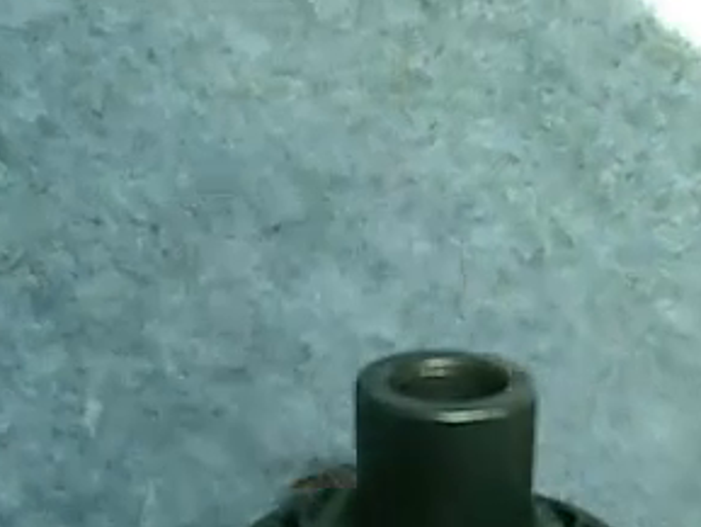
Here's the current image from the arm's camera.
lens-to-point (137, 217) distance: 21.3 cm
point (323, 144) z-depth: 20.9 cm
point (6, 455) observed depth: 22.1 cm
